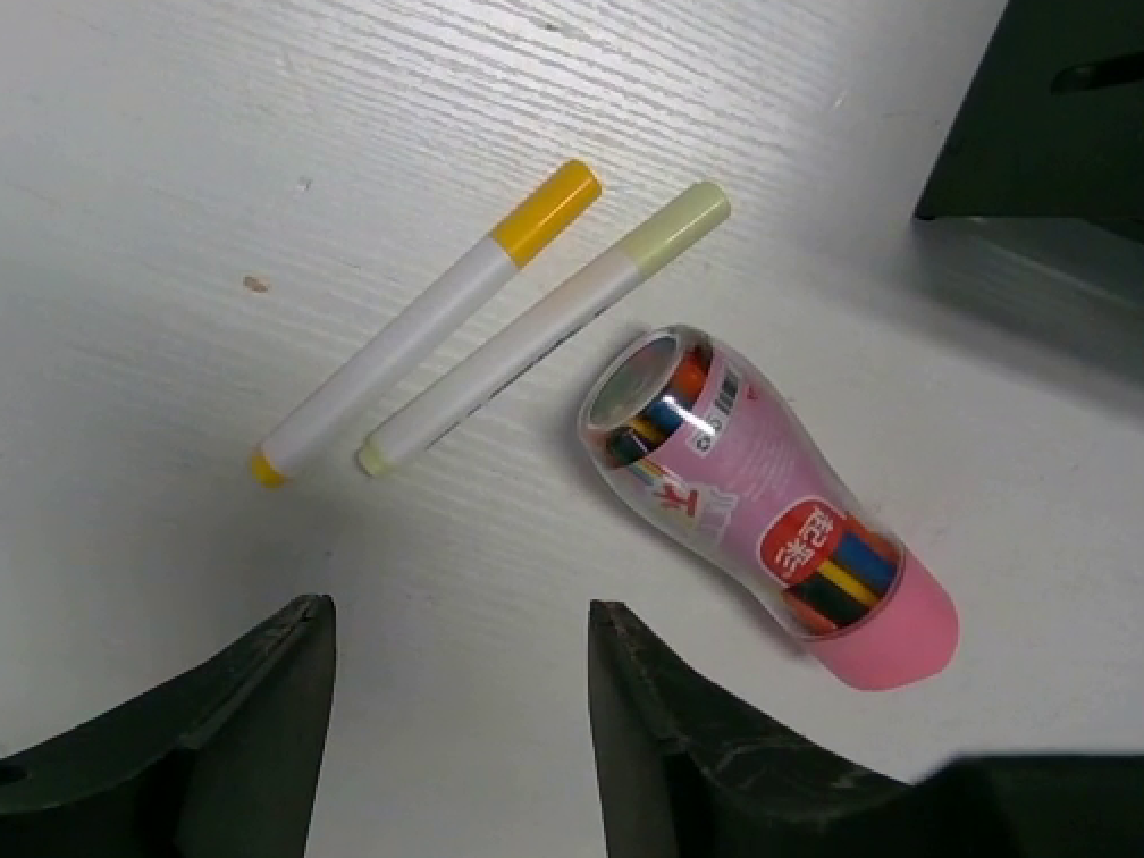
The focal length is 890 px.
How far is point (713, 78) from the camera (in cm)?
23.6
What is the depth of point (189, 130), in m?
0.225
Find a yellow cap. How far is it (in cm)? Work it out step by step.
Location: (575, 187)
Edge pixels: (504, 251), (591, 171)
Size in the image = √((591 − 504)² + (251 − 171)²) = 118 px
Real size ≈ 3.1 cm
Depth = focal length × real size ÷ size in the image = 890 × 3.1 ÷ 118 = 23.4 cm
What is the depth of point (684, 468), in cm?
22.6
